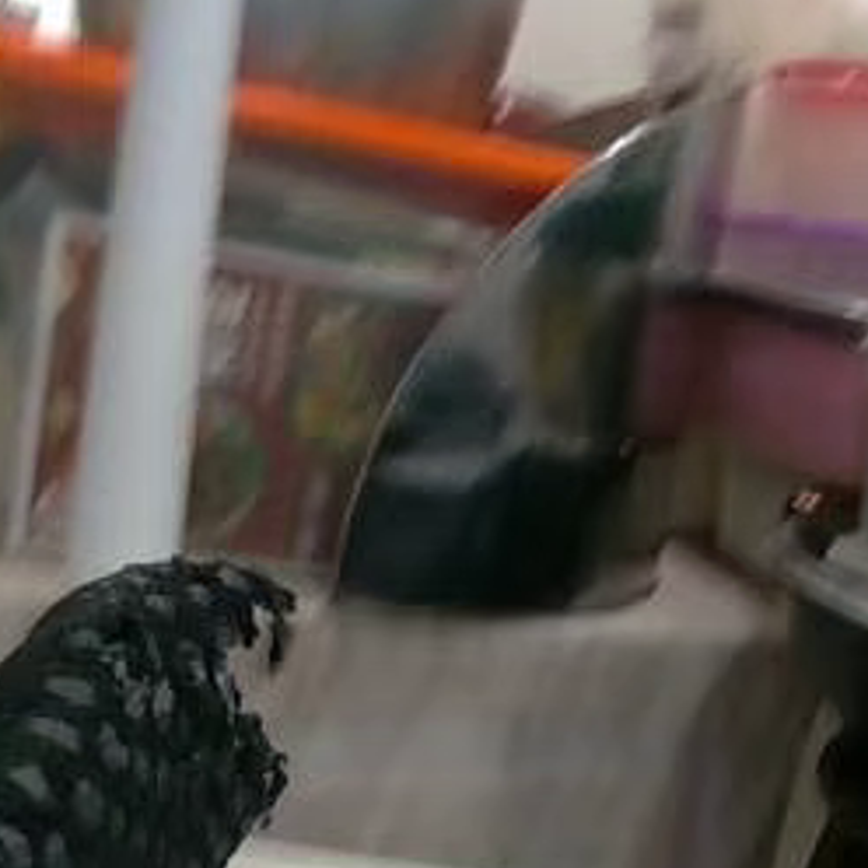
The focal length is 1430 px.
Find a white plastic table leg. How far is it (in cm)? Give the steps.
Position in the image: (131, 495)
Opposite edges: (125, 137), (226, 148)
Span in the image = sqrt((226 - 125)^2 + (148 - 137)^2) = 102 px
Actual span ≈ 2.9 cm
Depth = focal length * actual span / span in the image = 1430 * 2.9 / 102 = 40.7 cm
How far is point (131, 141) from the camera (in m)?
0.417
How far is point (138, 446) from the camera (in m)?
0.431
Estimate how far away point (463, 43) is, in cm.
88.1
